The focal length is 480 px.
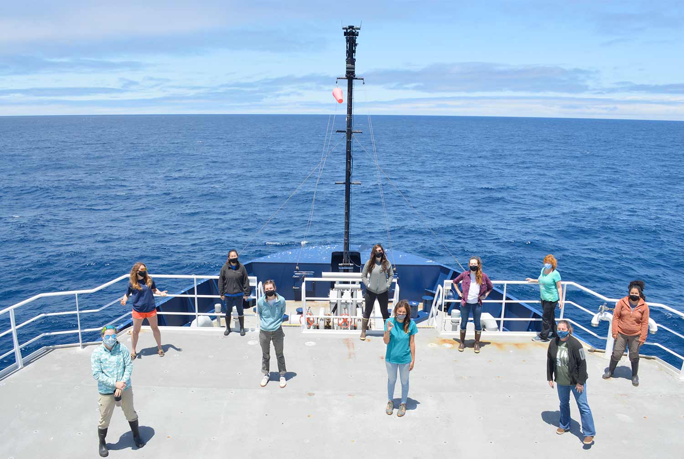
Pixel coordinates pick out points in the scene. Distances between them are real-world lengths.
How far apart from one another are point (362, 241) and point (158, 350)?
81.1ft

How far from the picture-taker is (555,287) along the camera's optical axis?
30.9ft

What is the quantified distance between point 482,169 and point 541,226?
3683 centimetres

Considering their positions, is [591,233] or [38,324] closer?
[38,324]

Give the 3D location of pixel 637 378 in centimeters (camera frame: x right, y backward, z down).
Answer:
(513, -839, 258)

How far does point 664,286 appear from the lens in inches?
1024

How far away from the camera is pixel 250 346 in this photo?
975 centimetres

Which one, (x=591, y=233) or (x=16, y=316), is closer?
(x=16, y=316)

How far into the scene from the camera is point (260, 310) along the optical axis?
7984mm

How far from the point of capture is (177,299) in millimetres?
14633

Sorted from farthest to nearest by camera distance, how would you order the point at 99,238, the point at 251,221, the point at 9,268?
the point at 251,221, the point at 99,238, the point at 9,268

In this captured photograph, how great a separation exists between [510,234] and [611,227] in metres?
8.53

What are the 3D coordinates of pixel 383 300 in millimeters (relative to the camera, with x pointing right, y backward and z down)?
(826, -9688, 1420)

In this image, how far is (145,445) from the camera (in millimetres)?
6699

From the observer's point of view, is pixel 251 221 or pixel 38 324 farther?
pixel 251 221

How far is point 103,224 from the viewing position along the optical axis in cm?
3819

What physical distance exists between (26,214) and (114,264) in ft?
59.4

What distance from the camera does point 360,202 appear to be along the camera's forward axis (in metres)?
48.8

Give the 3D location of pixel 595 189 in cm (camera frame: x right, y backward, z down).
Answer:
(2947, -5619, -463)

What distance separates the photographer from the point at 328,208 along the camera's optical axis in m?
46.1

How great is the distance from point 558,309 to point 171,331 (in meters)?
19.5

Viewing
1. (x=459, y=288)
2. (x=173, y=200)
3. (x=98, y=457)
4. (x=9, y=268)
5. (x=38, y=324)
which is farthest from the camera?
(x=173, y=200)

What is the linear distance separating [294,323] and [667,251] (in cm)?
3014
